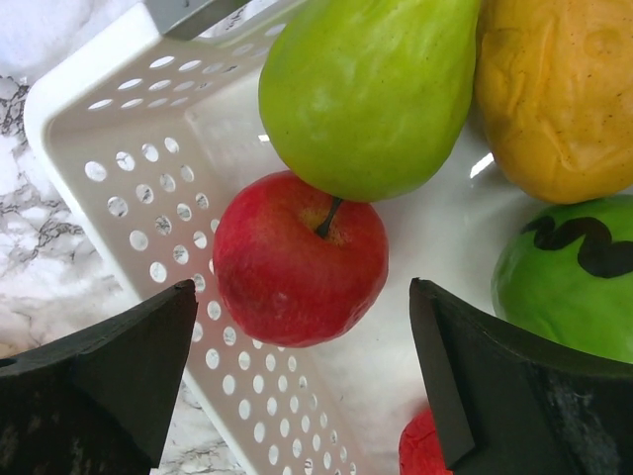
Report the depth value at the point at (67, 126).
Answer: 0.132 m
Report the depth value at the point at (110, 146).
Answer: 0.151 m
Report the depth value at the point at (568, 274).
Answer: 0.123 m
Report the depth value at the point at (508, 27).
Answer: 0.110 m
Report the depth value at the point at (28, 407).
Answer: 0.064 m
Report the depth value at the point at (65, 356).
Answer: 0.079 m
